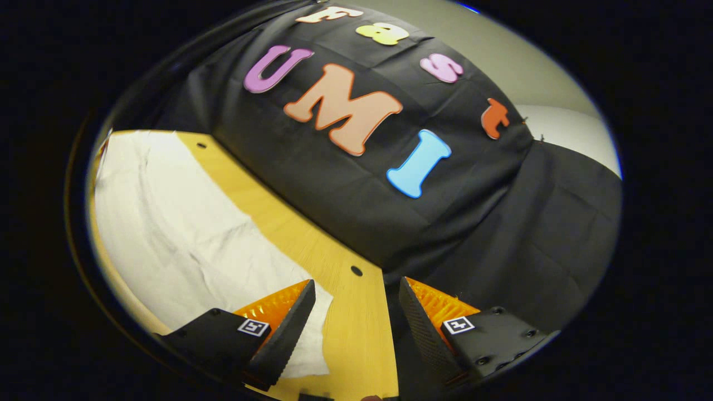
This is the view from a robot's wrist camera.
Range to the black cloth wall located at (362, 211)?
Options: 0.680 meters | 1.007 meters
0.680 meters

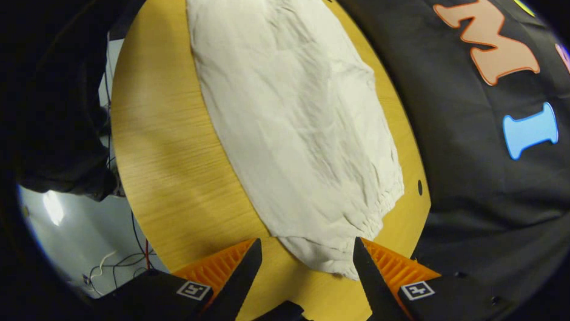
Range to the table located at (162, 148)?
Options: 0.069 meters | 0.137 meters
0.137 meters

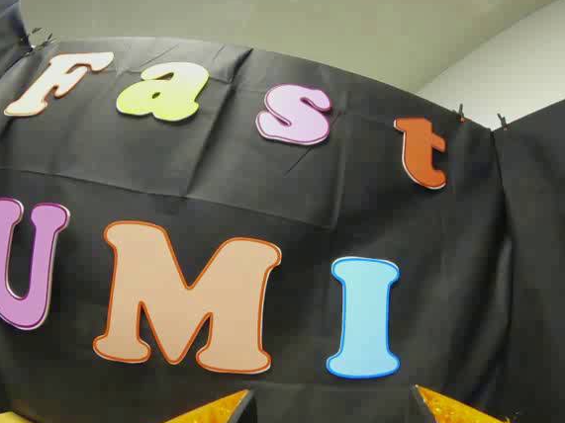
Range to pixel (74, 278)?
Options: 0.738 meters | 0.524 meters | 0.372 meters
0.524 meters

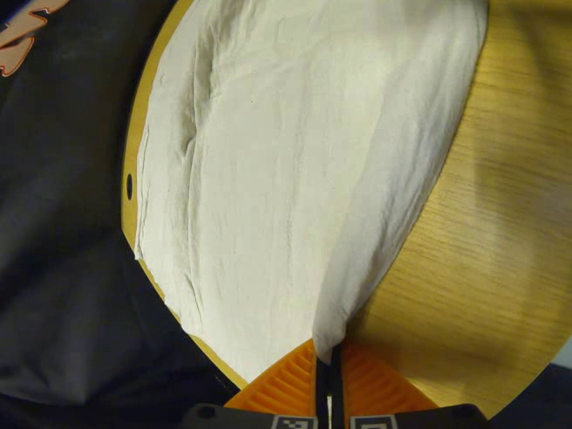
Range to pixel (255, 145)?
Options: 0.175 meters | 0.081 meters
0.175 meters

